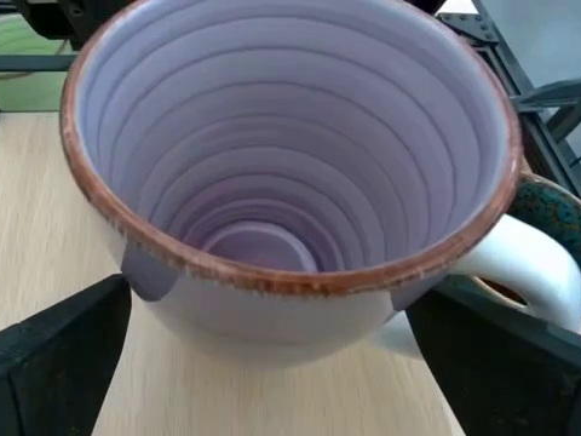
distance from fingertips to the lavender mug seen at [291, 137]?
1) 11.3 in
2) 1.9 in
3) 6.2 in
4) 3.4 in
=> 2) 1.9 in
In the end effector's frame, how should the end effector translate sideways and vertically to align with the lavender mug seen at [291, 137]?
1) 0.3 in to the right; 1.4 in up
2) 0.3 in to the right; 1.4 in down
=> 1) 0.3 in to the right; 1.4 in up
